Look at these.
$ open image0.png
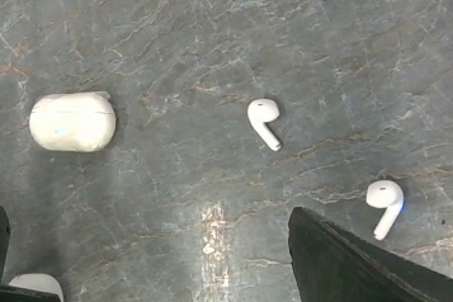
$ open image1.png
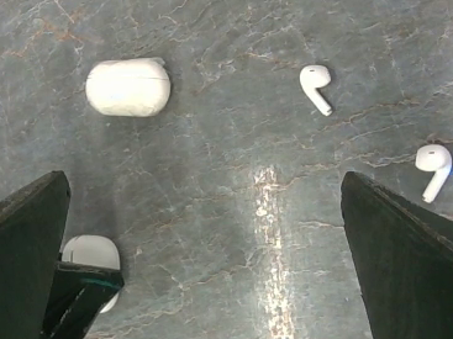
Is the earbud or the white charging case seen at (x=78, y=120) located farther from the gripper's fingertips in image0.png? The white charging case.
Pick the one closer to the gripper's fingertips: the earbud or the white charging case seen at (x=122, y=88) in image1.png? The earbud.
